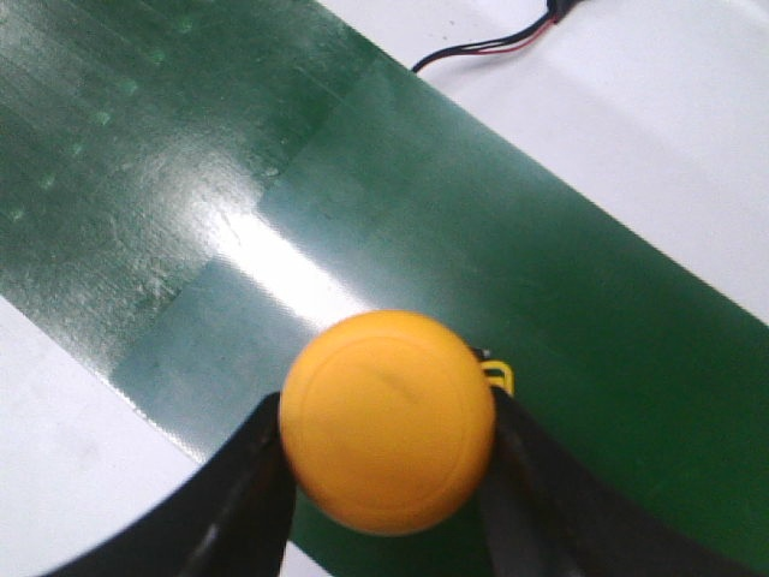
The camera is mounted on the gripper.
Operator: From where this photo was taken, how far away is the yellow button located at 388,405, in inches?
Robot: 4.0 in.
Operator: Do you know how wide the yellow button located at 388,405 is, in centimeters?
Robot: 3.6 cm.
